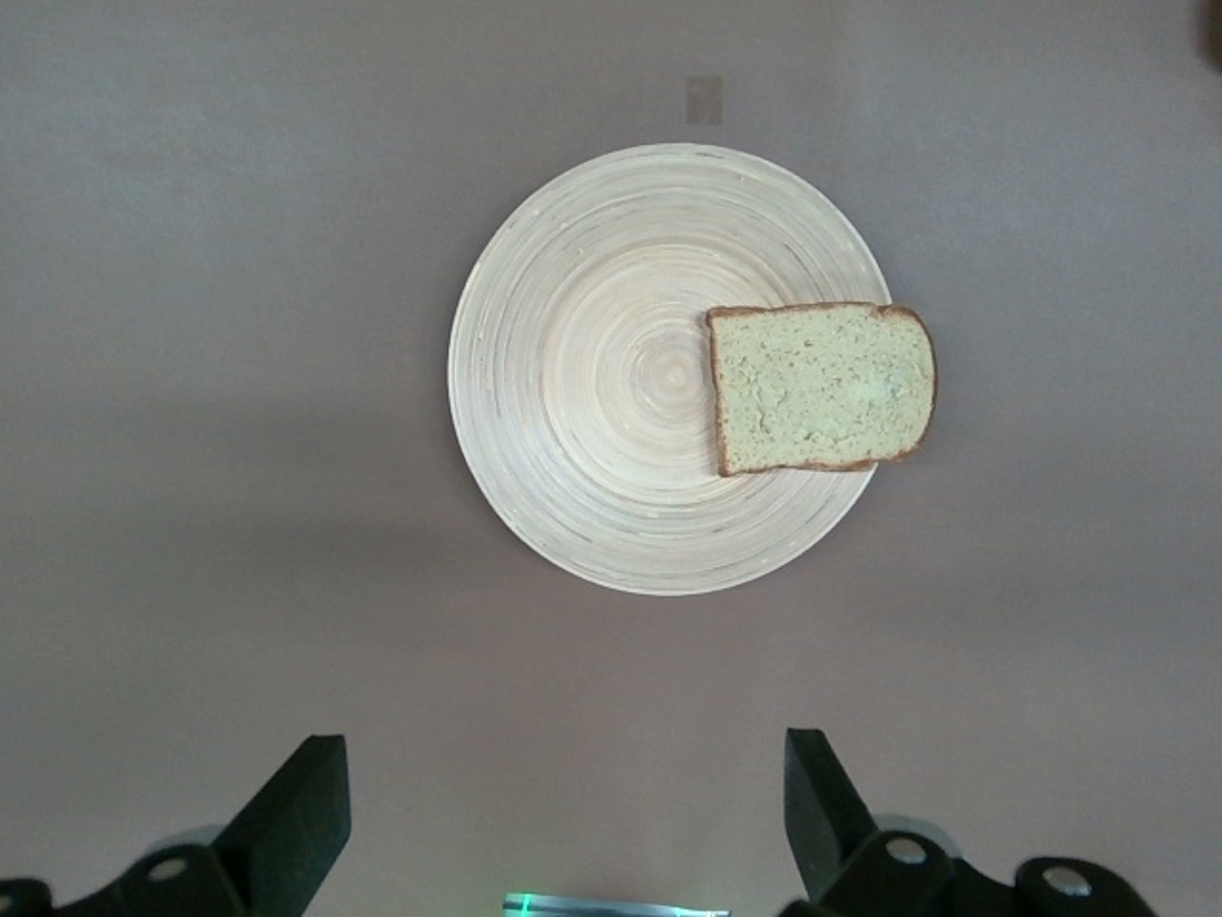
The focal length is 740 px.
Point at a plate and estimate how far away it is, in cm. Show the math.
Location: (579, 339)
Opposite edges: (642, 593), (687, 144)
Apparent size = √((687 - 642)² + (593 - 144)²) = 451 px
True size ≈ 30.3 cm
Depth = focal length · true size / apparent size = 740 · 30.3 / 451 = 49.7 cm
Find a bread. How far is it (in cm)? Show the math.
Location: (825, 386)
Opposite edges: (716, 392), (935, 382)
Apparent size = √((935 - 716)² + (392 - 382)²) = 219 px
True size ≈ 14.0 cm
Depth = focal length · true size / apparent size = 740 · 14.0 / 219 = 47.3 cm
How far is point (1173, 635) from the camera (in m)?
0.570
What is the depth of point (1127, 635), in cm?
57.0
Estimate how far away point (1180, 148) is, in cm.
48.8
